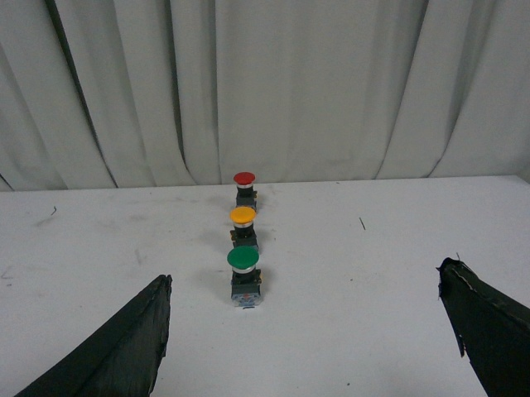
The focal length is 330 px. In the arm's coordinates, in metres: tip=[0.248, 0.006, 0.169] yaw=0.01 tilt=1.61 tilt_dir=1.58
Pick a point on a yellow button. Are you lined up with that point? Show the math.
Yellow button: at (242, 215)
Spot straight below the gripper: below the image
Gap right in the image ~ -0.048 m
Gap up in the image ~ 0.336 m
Image right, in the arm's axes = (cos(yaw), sin(yaw)) = (cos(0.01), sin(0.01)) = (1.000, 0.010)
Image up, in the arm's axes = (-sin(yaw), cos(yaw)) = (-0.010, 1.000)
Move = gap right * image right + gap up * image up = -0.048 * (1.000, 0.010) + 0.336 * (-0.010, 1.000) = (-0.051, 0.336) m
Goal = tip + move = (0.248, 0.006) + (-0.051, 0.336) = (0.197, 0.342) m
Distance to move = sqrt((-0.051)**2 + 0.336**2) = 0.340 m
Lined up (within 0.02 m)? 0.340 >= 0.02, so no
